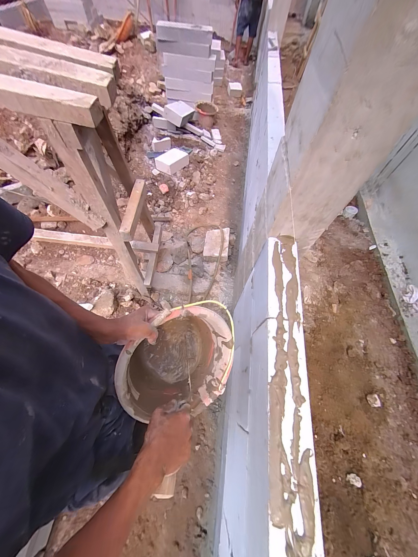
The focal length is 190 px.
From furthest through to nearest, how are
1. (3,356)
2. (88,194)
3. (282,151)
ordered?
(88,194)
(282,151)
(3,356)

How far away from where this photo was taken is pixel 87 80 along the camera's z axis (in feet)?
1.676

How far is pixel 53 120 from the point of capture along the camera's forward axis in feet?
1.590

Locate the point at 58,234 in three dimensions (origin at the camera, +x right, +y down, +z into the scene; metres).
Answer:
(-0.918, -0.268, 1.185)

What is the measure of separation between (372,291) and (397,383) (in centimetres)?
59.3

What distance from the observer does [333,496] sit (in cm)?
94.1

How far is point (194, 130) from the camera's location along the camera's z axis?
196.9 centimetres

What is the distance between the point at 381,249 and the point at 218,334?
178.3 cm

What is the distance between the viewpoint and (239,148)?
83.26 inches

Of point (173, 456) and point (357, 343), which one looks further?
point (357, 343)

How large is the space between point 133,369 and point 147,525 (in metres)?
0.885

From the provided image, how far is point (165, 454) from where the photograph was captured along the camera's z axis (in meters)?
0.317

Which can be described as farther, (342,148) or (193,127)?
(193,127)

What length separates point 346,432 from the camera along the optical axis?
1.054 meters

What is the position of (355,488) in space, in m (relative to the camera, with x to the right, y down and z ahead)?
(0.716, 1.031, 0.951)

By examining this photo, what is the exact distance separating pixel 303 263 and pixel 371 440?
113.0 centimetres

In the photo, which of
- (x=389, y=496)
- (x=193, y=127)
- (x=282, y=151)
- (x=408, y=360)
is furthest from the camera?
(x=193, y=127)

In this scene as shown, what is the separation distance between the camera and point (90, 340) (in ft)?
1.210

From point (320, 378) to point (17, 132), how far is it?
2.774m

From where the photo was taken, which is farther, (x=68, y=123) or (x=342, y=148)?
(x=68, y=123)

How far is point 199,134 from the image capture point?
1983 mm

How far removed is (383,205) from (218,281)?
5.324 feet

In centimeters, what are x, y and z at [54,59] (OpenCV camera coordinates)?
(-40.5, -57.3, 50.8)
